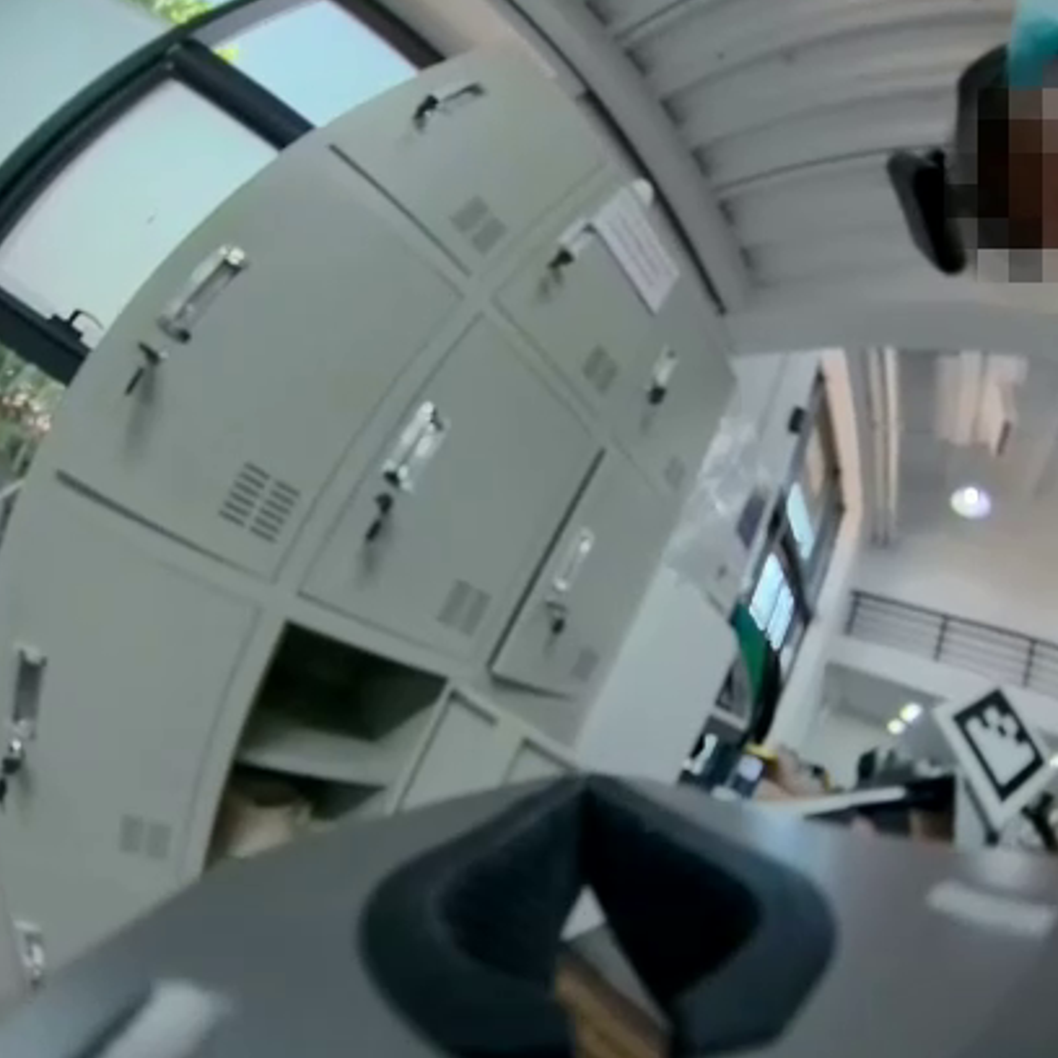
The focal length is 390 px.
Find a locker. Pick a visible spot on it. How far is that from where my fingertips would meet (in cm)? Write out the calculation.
Where the fingertips would meet: pixel (604, 766), depth ≈ 11.0 cm
Locker: pixel (602, 530), depth ≈ 67.6 cm
Forward = object depth - fingertip depth = 67.6 - 11.0 = 56.6 cm
Right of the fingertips ≈ 3.6 cm
Down from the fingertips ≈ -15.3 cm
Distance = √(forward² + right² + down²) = √(56.6² + 3.6² + (-15.3)²) = 58.7 cm
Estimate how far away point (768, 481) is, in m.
2.17
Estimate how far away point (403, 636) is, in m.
0.47
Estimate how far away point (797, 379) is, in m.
2.24
